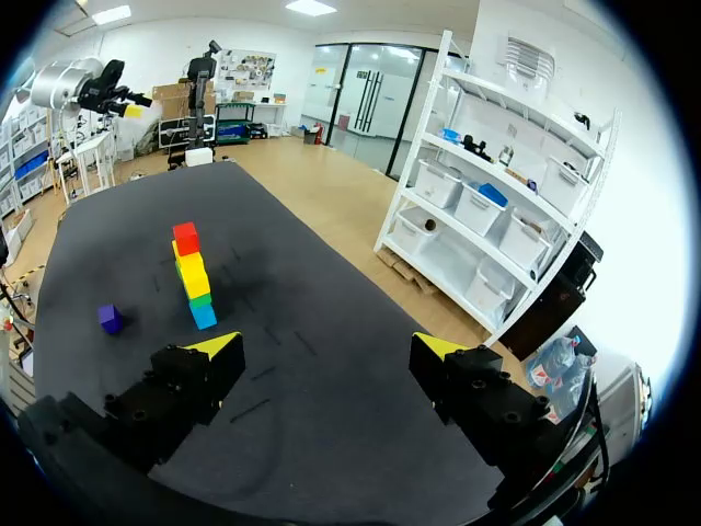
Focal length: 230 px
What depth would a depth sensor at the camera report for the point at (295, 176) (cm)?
261
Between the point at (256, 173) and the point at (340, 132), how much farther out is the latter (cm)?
126
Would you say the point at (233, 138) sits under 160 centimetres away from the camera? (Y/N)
N
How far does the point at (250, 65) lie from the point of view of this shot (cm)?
268
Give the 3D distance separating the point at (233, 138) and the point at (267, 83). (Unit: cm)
125
